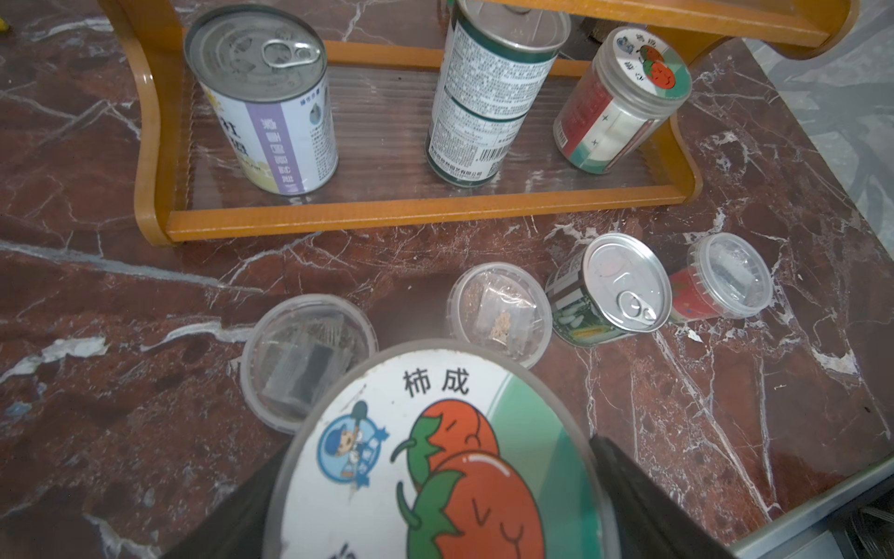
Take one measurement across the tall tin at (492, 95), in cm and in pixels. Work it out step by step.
Actual span ~ 6.9 cm
Edge pixels: (437, 84), (533, 104)
Span in the image = sqrt((533 - 437)**2 + (104 - 84)**2) = 98 px
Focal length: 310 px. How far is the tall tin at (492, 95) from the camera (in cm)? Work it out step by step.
Distance = focal length * actual span / span in the image = 310 * 6.9 / 98 = 21.8 cm
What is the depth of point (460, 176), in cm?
27.5
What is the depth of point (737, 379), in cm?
30.5
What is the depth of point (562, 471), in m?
0.08
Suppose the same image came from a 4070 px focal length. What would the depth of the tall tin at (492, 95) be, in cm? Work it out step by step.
Distance = focal length * actual span / span in the image = 4070 * 6.9 / 98 = 286.6 cm
